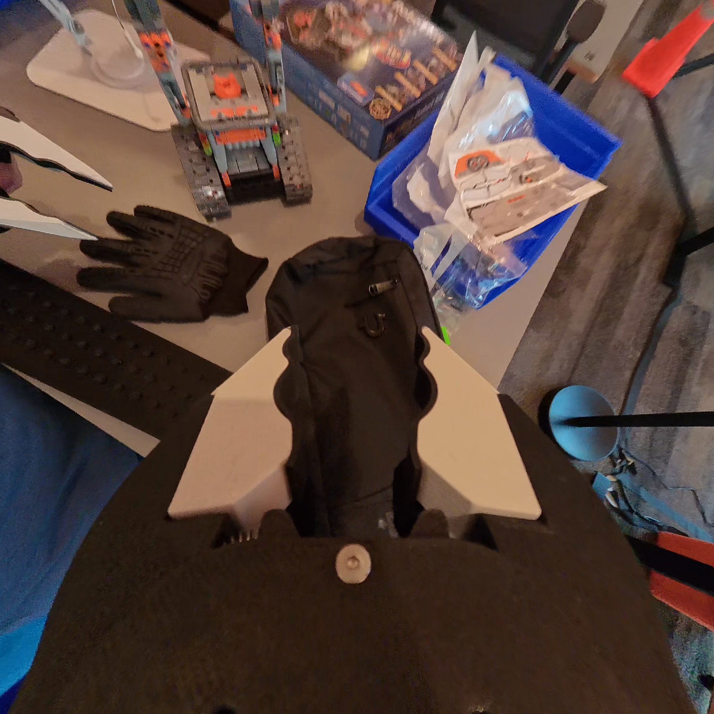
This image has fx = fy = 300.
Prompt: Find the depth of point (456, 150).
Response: Its depth is about 383 millimetres.

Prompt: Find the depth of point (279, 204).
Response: Its depth is about 440 millimetres.

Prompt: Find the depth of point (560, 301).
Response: Its depth is about 1698 millimetres.

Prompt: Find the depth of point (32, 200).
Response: Its depth is about 395 millimetres.

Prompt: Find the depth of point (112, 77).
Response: Its depth is about 444 millimetres.

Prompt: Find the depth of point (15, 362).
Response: Its depth is about 325 millimetres.

